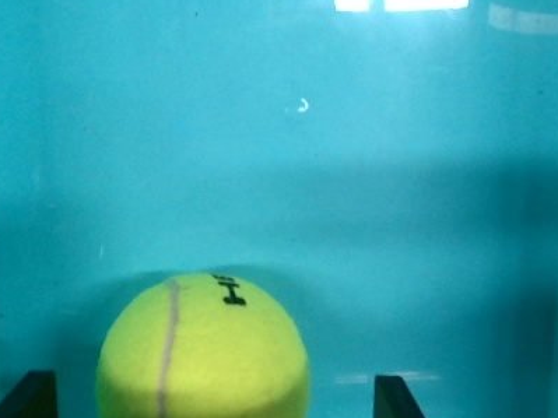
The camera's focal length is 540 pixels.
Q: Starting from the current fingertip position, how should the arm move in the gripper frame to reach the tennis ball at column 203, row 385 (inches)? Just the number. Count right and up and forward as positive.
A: (-0.1, 0.4, -0.8)
